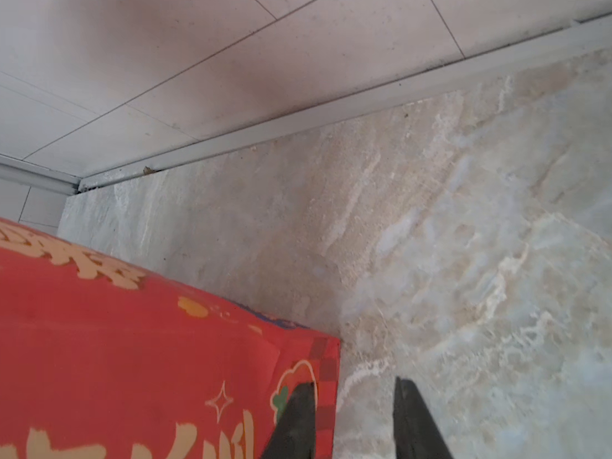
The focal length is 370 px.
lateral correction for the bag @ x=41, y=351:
left
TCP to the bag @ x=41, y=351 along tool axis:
2.9 centimetres
